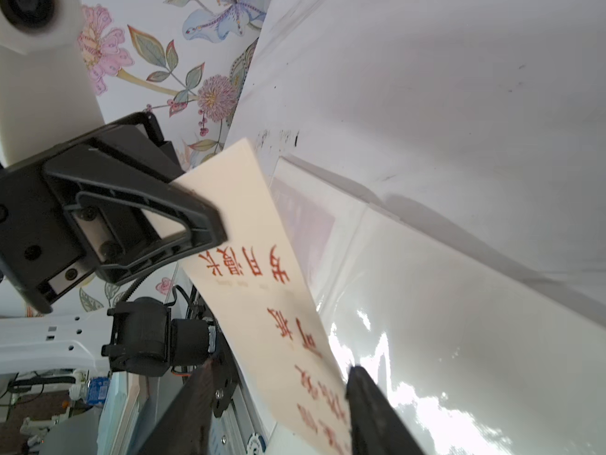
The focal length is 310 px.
pixel (539, 88) depth: 18.5 centimetres.
larger camera distance pixel (45, 17) or pixel (601, 389): Pixel (601, 389).
depth reading for pixel (230, 290): 14.0 centimetres.
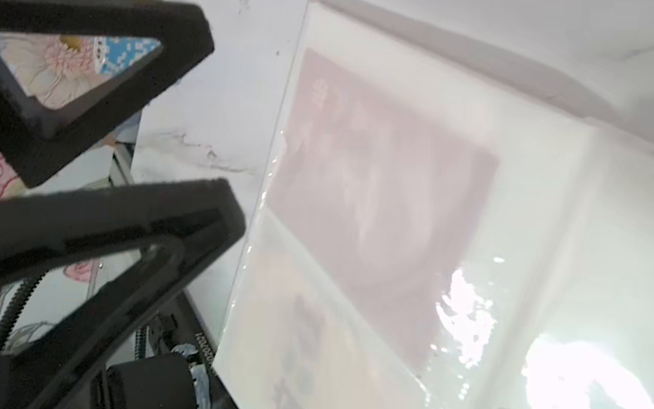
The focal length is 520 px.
pixel (547, 358) depth: 17.6 centimetres.
larger camera distance pixel (470, 65) or pixel (367, 338): Pixel (367, 338).
depth reading for pixel (392, 2): 24.6 centimetres.
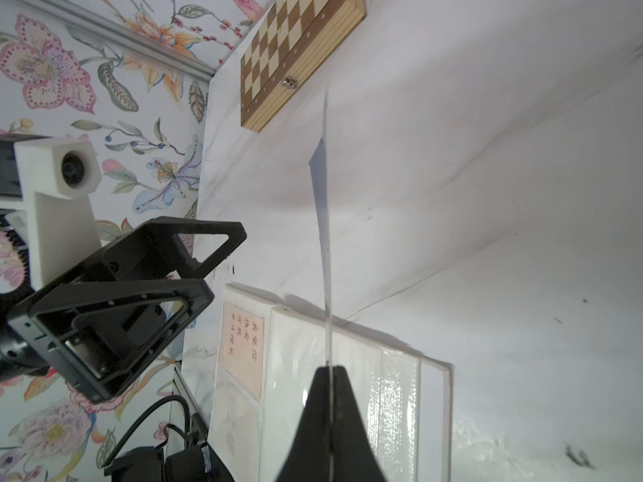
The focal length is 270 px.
pixel (381, 418) depth: 21.5 centimetres.
larger camera distance pixel (347, 212) or pixel (245, 68): Pixel (245, 68).
depth reading for pixel (103, 202): 62.7 centimetres.
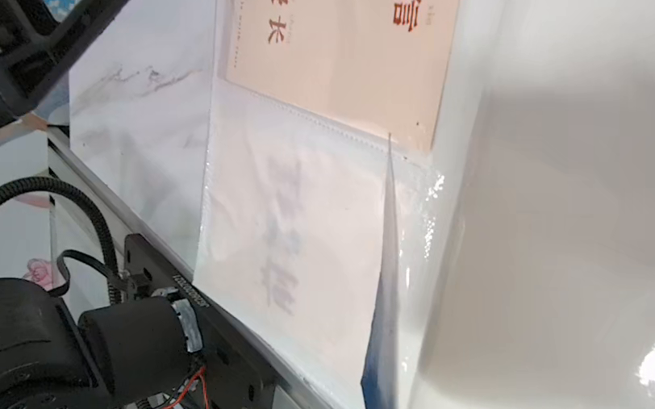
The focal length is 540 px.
pixel (277, 14) depth: 26.2 centimetres.
larger camera distance pixel (269, 327) or pixel (565, 154): Pixel (269, 327).
depth reading for pixel (580, 152): 15.6 centimetres.
